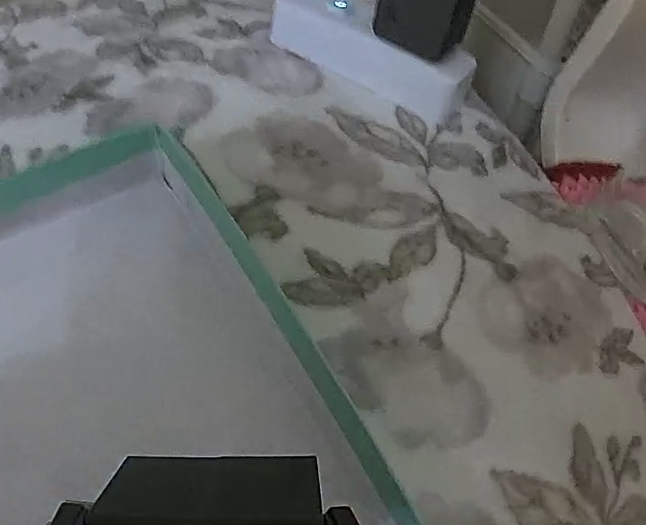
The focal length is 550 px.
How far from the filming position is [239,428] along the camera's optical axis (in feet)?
0.563

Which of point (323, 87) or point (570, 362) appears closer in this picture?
point (570, 362)

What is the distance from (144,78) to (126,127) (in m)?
0.043

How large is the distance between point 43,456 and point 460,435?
5.70 inches

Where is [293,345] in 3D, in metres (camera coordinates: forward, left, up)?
(0.174, 0.009, -0.026)

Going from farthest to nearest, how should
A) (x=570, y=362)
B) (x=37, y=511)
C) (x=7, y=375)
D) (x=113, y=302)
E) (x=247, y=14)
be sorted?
(x=247, y=14), (x=570, y=362), (x=113, y=302), (x=7, y=375), (x=37, y=511)

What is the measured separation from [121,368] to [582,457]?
0.178 m

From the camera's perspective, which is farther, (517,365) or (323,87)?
(323,87)

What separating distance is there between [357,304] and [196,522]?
126mm

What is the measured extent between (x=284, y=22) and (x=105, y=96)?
11.1 centimetres

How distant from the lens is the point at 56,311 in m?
0.185

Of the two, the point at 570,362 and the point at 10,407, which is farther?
the point at 570,362

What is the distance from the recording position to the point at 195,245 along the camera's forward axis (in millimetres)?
212

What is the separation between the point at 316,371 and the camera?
0.166m

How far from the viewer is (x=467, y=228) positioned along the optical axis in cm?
24.8

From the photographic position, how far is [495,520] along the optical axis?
170 mm

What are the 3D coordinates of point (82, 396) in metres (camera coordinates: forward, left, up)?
(0.168, 0.080, -0.044)

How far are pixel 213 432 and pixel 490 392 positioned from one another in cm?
10.5

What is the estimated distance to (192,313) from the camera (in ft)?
0.637

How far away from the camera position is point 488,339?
0.700 ft

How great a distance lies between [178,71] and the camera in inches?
11.24

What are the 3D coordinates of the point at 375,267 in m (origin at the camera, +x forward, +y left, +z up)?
(0.225, -0.022, -0.002)

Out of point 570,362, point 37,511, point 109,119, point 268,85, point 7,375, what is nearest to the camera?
point 37,511
